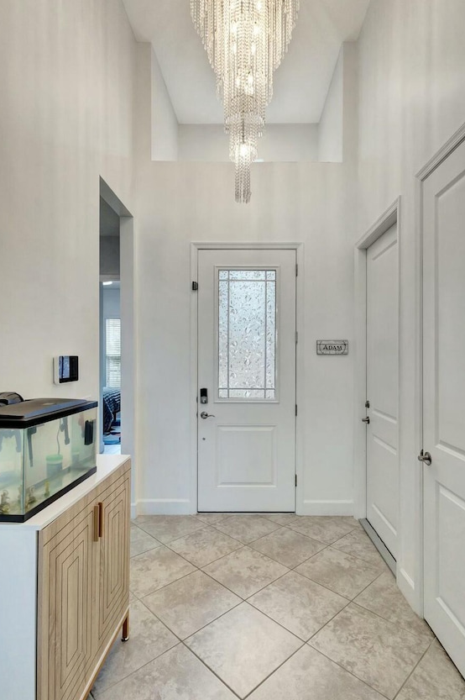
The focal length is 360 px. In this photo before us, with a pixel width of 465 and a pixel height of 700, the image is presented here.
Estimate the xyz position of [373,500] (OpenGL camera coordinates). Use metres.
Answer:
(1.08, -1.15, -2.75)

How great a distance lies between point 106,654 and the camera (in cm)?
148

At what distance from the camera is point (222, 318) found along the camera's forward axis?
3.07 metres

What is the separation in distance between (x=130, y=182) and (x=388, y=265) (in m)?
2.08

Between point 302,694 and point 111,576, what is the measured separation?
0.90 m

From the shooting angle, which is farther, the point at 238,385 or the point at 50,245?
the point at 238,385

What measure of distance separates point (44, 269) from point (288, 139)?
11.8 ft

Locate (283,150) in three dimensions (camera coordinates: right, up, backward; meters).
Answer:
(0.60, 2.33, -4.21)

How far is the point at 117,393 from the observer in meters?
6.46

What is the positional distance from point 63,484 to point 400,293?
1.96 m

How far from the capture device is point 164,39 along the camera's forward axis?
3041 mm

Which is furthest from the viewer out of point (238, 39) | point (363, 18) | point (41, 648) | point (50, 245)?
point (363, 18)

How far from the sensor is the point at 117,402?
6.16 meters

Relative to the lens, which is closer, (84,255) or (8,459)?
(8,459)

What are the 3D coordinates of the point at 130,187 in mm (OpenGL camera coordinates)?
(-809, 1293, -2929)

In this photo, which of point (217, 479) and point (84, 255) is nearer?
point (84, 255)

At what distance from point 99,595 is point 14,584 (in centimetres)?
49

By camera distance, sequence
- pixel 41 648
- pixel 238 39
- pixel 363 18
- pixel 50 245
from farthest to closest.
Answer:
pixel 363 18 → pixel 238 39 → pixel 50 245 → pixel 41 648

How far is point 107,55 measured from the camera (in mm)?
2419

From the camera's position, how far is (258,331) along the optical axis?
3062 millimetres

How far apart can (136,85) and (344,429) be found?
3334mm

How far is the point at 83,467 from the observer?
144 centimetres

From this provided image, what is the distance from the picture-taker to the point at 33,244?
1563 millimetres
